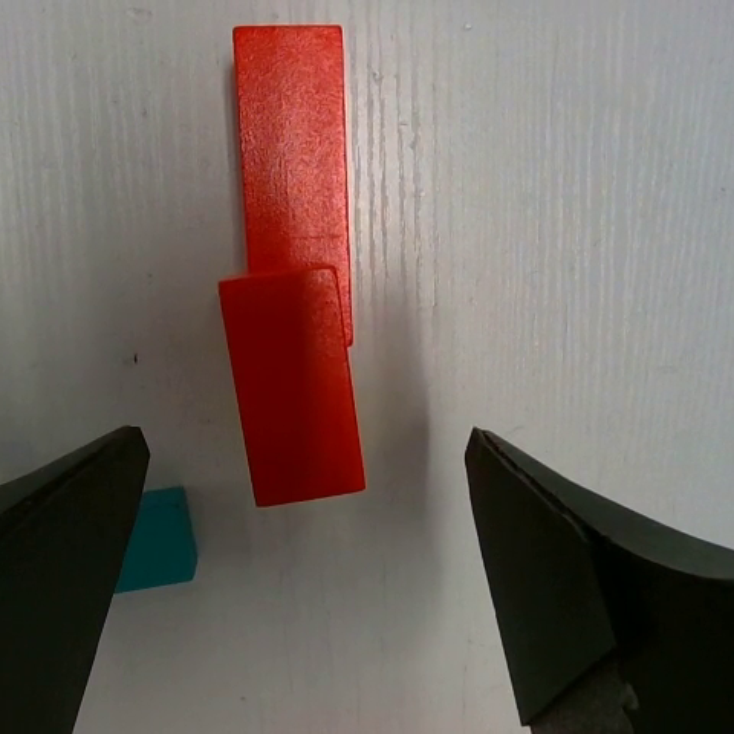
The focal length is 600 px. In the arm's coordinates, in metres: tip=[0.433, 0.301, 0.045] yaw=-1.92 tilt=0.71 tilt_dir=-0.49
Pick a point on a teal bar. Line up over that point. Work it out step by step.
Teal bar: at (162, 551)
Spot straight below the gripper: (305, 442)
Error right in the image ≈ -0.039 m
Error up in the image ≈ -0.036 m
Image right, in the arm's axes = (cos(yaw), sin(yaw)) = (cos(-1.92), sin(-1.92)) = (-0.342, -0.940)
Image up, in the arm's axes = (-sin(yaw), cos(yaw)) = (0.940, -0.342)
Move = error right × image right + error up × image up = -0.039 × (-0.342, -0.940) + (-0.036) × (0.940, -0.342) = (-0.021, 0.049) m
Goal = tip + move = (0.433, 0.301) + (-0.021, 0.049) = (0.412, 0.350) m
Length of the move = √((-0.021)² + 0.049²) = 0.053 m
Lined up to begin with (within 0.02 m)? 0.053 ≥ 0.02, so no
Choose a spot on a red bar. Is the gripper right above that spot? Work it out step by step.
Red bar: at (288, 64)
Spot straight below the gripper: (305, 442)
Error right in the image ≈ -0.004 m
Error up in the image ≈ 0.089 m
Image right, in the arm's axes = (cos(yaw), sin(yaw)) = (cos(-1.92), sin(-1.92)) = (-0.342, -0.940)
Image up, in the arm's axes = (-sin(yaw), cos(yaw)) = (0.940, -0.342)
Move = error right × image right + error up × image up = -0.004 × (-0.342, -0.940) + 0.089 × (0.940, -0.342) = (0.085, -0.027) m
Goal = tip + move = (0.433, 0.301) + (0.085, -0.027) = (0.518, 0.274) m
Length of the move = √(0.085² + (-0.027)²) = 0.089 m
Lined up (within 0.02 m)? 0.089 ≥ 0.02, so no
